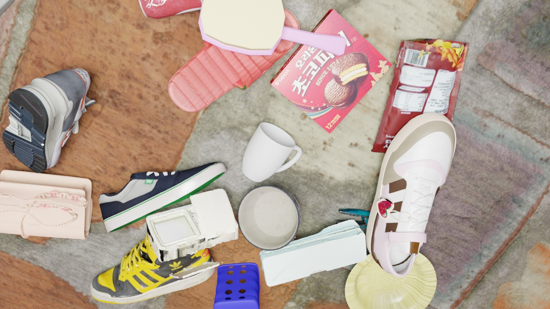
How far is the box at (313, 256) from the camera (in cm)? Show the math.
Opposite edges: (262, 267), (365, 238)
True span across the line of sight ≈ 20.0 cm
Apparent span = √((365 - 262)² + (267 - 238)²) = 107 px
Focal length ≈ 390 px
Depth = focal length · true span / apparent span = 390 · 20.0 / 107 = 72.9 cm
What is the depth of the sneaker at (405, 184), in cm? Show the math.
Opposite edges: (435, 112), (384, 270)
True span across the line of sight ≈ 28.0 cm
Apparent span = √((435 - 384)² + (270 - 112)²) = 166 px
Depth = focal length · true span / apparent span = 390 · 28.0 / 166 = 65.8 cm
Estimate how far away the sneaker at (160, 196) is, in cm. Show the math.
Opposite edges: (103, 219), (222, 163)
True span across the line of sight ≈ 23.3 cm
Apparent span = √((222 - 103)² + (219 - 163)²) = 132 px
Depth = focal length · true span / apparent span = 390 · 23.3 / 132 = 68.8 cm
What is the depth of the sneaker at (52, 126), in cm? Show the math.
Opposite edges: (48, 74), (48, 168)
True span across the line of sight ≈ 15.3 cm
Apparent span = 168 - 74 = 94 px
Depth = focal length · true span / apparent span = 390 · 15.3 / 94 = 63.5 cm
